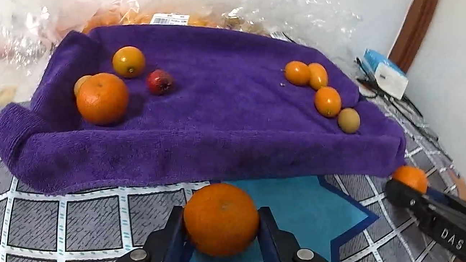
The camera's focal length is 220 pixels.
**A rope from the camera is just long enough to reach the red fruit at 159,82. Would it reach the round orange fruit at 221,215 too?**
Yes.

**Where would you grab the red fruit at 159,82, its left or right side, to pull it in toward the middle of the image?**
Right.

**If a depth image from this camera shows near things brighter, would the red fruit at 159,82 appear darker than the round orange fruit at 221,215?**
Yes.

